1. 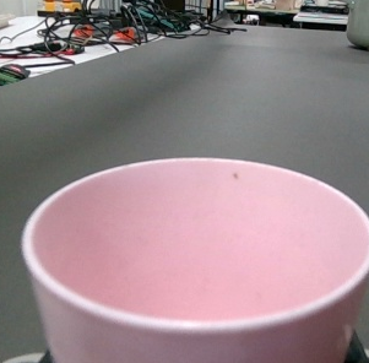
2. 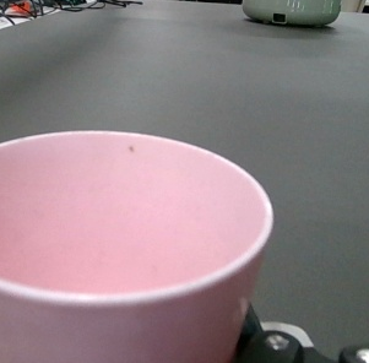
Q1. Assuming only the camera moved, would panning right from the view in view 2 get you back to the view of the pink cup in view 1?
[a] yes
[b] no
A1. b

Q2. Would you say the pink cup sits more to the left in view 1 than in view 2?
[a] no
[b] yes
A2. a

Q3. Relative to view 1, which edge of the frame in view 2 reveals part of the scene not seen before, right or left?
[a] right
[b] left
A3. a

